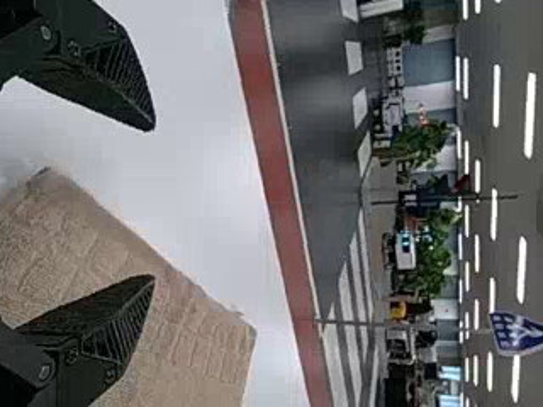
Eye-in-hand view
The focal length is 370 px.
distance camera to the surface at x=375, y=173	804.3 cm.
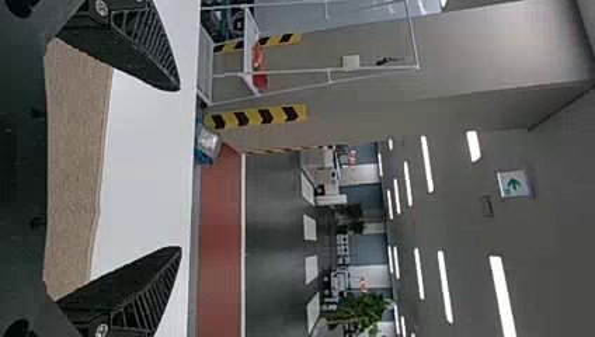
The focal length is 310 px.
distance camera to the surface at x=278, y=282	429.2 cm.
